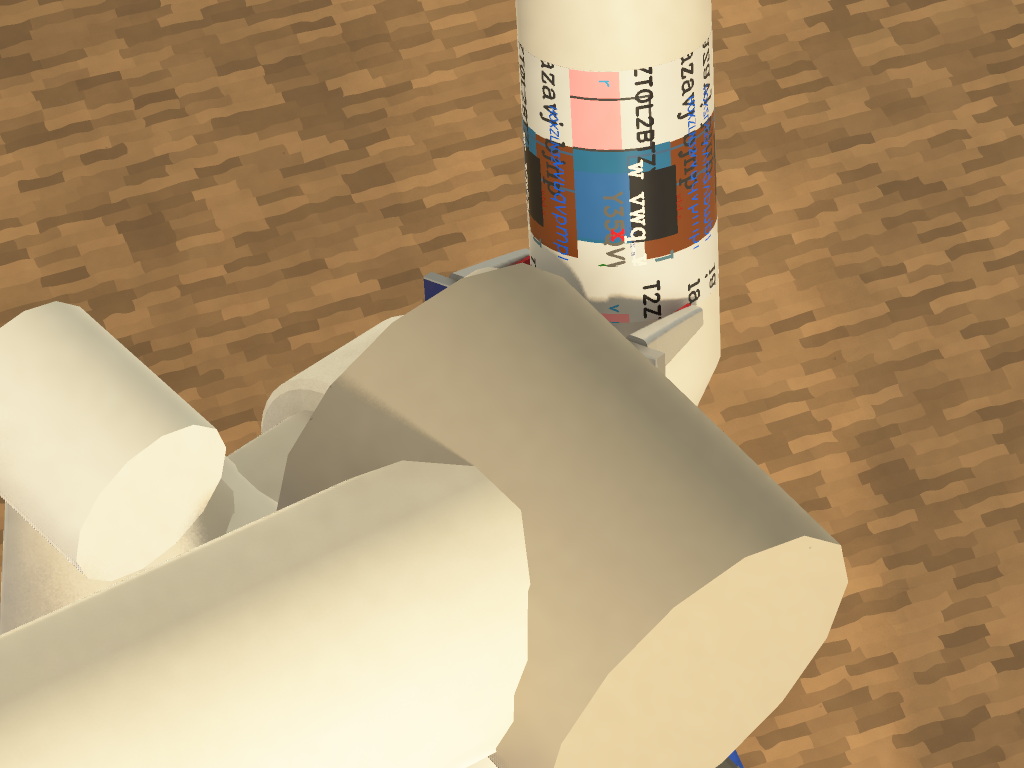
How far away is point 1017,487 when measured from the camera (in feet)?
9.803

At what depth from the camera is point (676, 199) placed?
4.573ft

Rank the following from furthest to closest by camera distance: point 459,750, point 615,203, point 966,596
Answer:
point 966,596, point 615,203, point 459,750

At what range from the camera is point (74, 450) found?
1.177 metres

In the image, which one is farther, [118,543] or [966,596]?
[966,596]

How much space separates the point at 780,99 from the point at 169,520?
2.077 metres

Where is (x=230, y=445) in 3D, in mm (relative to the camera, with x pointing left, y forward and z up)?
(237, 3000, -52)

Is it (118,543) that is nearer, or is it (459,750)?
(459,750)

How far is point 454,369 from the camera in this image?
3.089 ft

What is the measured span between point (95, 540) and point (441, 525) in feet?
0.988

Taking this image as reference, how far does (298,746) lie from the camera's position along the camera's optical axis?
0.870 metres

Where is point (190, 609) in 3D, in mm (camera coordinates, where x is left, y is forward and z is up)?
(79, 873, -55)

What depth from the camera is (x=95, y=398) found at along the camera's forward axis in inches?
46.65

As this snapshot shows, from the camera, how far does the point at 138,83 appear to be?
323.7cm

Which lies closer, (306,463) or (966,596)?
(306,463)

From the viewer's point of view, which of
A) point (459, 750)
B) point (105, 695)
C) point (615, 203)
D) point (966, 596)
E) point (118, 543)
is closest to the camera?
point (105, 695)

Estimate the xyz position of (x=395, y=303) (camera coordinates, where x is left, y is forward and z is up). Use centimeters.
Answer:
(10.1, 309.2, 7.0)

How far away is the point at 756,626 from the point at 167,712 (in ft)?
0.569

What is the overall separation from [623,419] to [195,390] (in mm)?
2119

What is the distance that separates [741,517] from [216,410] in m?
2.124

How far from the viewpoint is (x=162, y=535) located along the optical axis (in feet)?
3.997

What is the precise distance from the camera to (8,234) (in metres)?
3.131

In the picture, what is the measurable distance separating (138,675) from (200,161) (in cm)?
235.2
